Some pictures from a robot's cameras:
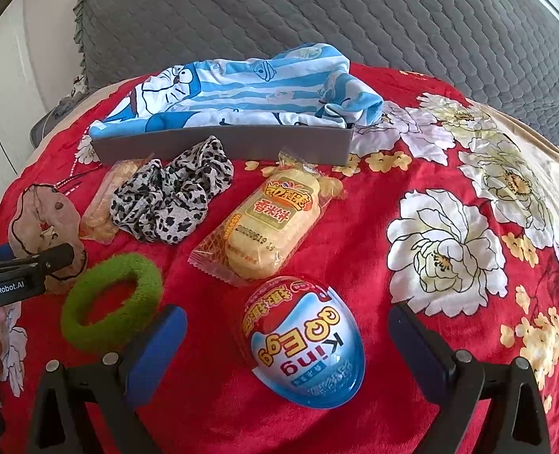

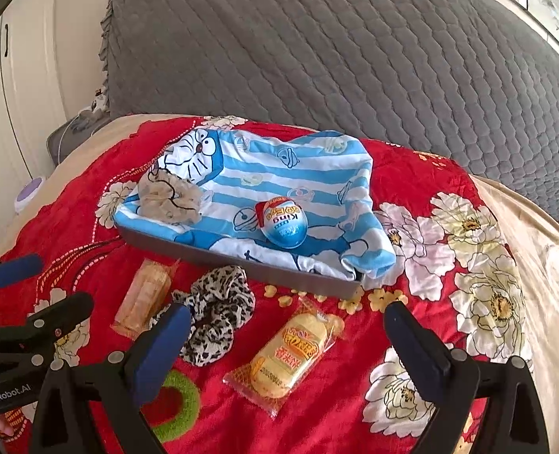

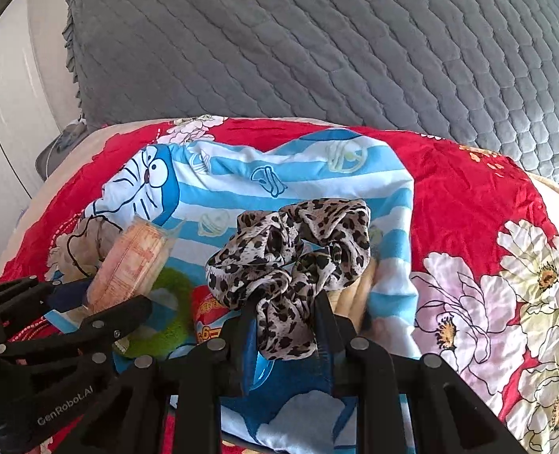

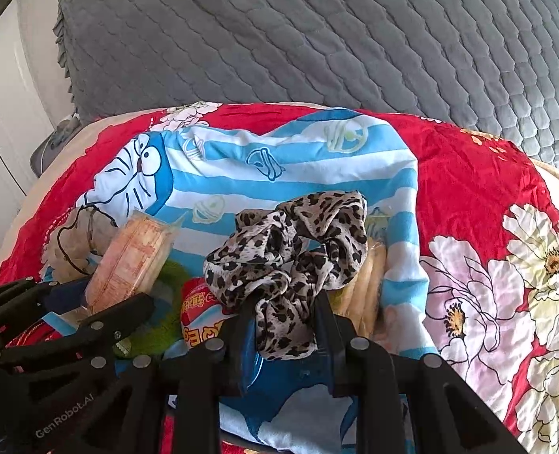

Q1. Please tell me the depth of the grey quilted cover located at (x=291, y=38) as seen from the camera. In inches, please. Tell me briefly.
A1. I'd say 12.4 inches.

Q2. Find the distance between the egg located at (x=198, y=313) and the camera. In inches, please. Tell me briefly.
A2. I'd say 4.6 inches.

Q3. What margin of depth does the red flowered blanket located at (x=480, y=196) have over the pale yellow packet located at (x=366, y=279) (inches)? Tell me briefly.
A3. The gap is 2.5 inches.

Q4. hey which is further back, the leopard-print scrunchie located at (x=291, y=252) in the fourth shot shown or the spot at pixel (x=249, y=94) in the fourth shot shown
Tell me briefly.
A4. The spot at pixel (x=249, y=94) in the fourth shot shown.

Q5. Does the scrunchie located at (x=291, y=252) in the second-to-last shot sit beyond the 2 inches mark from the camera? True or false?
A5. True.

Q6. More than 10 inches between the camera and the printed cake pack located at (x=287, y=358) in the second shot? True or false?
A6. False.

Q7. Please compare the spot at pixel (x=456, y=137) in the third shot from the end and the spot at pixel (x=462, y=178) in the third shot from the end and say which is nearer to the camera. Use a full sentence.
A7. I'd say the spot at pixel (x=462, y=178) in the third shot from the end.

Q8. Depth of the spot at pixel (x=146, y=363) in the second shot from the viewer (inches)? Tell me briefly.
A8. It's 2.6 inches away.

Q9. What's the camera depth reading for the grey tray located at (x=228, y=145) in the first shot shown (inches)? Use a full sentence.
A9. The camera is 8.2 inches from the grey tray located at (x=228, y=145) in the first shot shown.

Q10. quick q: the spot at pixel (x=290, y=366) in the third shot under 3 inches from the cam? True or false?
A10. False.

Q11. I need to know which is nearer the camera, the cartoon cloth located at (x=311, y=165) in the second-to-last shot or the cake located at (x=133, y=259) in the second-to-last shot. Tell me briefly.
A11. The closer one is the cake.

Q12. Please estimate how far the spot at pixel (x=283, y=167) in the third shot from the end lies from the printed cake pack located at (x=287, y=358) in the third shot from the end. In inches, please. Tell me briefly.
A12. About 11.6 inches apart.

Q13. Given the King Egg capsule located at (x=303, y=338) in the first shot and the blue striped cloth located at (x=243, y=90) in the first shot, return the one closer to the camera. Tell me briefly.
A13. The King Egg capsule, it seems.

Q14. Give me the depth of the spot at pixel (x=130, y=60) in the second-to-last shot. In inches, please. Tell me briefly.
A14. Maybe 15.2 inches.

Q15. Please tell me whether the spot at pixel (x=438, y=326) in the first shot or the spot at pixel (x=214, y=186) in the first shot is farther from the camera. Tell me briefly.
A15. Probably the spot at pixel (x=214, y=186) in the first shot.

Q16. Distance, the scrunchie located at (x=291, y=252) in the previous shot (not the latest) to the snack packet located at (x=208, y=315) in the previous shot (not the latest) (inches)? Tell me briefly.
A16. It's about 2.4 inches.

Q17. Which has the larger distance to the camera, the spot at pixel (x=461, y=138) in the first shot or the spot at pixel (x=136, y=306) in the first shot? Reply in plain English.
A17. The spot at pixel (x=461, y=138) in the first shot, by depth.

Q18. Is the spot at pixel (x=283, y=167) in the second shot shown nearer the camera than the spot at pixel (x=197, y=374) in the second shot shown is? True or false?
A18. False.

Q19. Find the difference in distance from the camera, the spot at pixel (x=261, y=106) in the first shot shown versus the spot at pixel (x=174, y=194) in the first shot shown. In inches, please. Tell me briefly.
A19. 4.6 inches.

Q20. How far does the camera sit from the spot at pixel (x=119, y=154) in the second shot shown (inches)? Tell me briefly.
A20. About 16.1 inches.

